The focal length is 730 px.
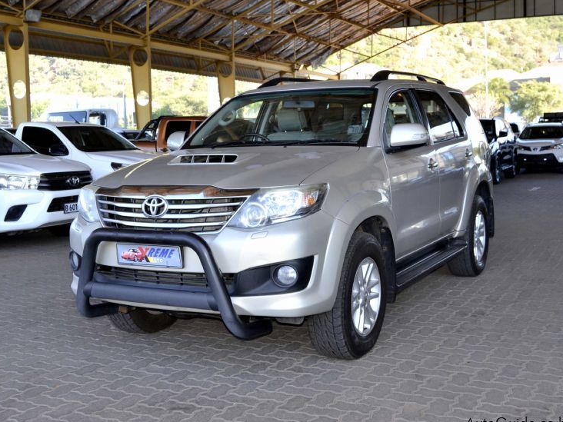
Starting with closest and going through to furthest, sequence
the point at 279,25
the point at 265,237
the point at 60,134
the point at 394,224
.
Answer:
the point at 265,237 → the point at 394,224 → the point at 60,134 → the point at 279,25

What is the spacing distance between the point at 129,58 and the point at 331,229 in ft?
85.2

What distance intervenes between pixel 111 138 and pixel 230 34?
21126mm

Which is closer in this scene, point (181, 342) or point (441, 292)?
point (181, 342)

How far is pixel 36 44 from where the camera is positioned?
1071 inches

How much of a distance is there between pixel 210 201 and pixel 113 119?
24.3 metres

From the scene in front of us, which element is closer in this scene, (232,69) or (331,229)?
(331,229)

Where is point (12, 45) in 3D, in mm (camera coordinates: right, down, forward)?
(-8642, -5316, 23512)

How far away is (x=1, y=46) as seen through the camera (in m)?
25.4

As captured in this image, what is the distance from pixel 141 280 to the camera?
4573mm

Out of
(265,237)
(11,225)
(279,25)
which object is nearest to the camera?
(265,237)

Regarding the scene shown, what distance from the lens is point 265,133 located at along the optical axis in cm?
583

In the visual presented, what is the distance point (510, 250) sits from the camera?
9.09 m

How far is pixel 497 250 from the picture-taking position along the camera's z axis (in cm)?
905

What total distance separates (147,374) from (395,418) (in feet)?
5.49

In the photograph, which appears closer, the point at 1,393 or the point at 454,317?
the point at 1,393

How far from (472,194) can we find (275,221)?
3318mm

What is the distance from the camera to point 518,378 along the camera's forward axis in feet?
14.6

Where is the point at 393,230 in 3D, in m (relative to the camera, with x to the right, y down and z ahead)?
(0.80, 0.14, 5.22)

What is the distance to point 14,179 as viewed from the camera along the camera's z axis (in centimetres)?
963

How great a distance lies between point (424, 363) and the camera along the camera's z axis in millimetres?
4767

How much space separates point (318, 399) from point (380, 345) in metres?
1.12

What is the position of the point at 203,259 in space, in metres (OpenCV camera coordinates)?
(-0.45, 0.28, 4.19)
